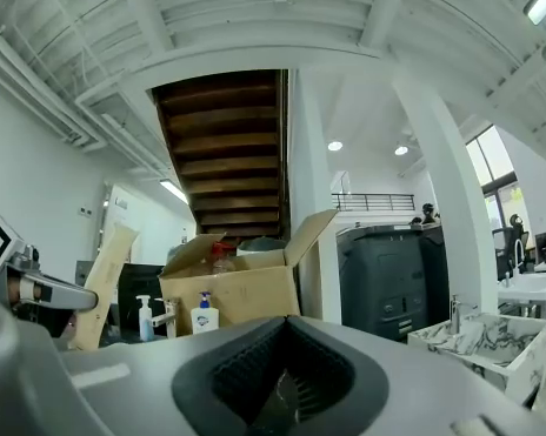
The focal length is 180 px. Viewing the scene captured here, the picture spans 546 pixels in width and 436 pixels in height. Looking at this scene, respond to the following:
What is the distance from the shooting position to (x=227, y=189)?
85.60 inches

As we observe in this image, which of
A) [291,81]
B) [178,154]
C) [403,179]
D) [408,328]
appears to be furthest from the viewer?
[403,179]

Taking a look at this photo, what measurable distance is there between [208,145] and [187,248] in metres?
1.498

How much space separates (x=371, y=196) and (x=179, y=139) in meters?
5.759

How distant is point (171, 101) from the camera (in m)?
1.479

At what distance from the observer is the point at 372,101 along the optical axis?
3.388 m

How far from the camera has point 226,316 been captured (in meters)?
0.572

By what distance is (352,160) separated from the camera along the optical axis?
5.794 m

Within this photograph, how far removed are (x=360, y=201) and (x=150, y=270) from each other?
233.04 inches

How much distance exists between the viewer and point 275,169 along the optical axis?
203.5 cm

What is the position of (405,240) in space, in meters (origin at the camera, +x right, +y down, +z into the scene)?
(0.814, 0.128, 0.921)

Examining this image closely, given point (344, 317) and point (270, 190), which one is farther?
point (270, 190)

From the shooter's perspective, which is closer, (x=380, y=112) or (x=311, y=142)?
(x=311, y=142)

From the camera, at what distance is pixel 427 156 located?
3.122 feet

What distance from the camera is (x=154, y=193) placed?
3228mm

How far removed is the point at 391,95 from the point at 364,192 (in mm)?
3184

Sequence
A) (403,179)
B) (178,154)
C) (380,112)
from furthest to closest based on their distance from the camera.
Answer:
(403,179), (380,112), (178,154)

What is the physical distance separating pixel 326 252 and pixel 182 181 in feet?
6.383

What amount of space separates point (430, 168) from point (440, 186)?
6.24 inches

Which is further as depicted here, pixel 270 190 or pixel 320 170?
pixel 270 190

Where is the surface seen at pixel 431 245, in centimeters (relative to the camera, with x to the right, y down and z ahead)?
(116.0, 18.2, 101.1)

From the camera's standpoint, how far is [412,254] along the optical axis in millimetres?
897

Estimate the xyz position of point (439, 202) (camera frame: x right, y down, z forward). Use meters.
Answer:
(1.068, -0.121, 0.874)
